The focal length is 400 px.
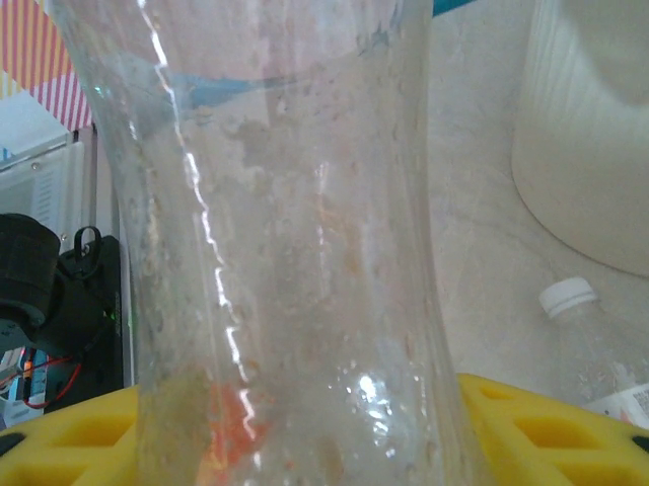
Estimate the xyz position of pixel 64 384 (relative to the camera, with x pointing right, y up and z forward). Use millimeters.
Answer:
(-228, -125, 353)

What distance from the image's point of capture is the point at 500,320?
0.997 feet

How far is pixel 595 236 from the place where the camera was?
0.286m

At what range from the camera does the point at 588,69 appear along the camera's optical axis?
8.06 inches

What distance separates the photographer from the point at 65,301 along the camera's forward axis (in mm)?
325

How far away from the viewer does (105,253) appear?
416 millimetres

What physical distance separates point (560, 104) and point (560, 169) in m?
0.050

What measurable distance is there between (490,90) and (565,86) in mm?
210

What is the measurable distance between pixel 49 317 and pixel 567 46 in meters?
0.397

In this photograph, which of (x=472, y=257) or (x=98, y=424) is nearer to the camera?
(x=98, y=424)

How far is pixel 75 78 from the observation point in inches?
19.56

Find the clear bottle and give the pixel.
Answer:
(294, 253)

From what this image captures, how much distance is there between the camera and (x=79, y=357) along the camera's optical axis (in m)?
0.358

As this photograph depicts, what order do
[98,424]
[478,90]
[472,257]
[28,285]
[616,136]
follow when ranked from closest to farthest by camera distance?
[98,424]
[616,136]
[28,285]
[472,257]
[478,90]

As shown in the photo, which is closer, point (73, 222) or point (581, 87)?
point (581, 87)

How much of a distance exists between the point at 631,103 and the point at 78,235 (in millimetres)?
467

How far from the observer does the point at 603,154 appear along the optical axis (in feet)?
0.751

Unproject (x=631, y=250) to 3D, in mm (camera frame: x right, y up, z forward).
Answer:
(217, -4, 274)
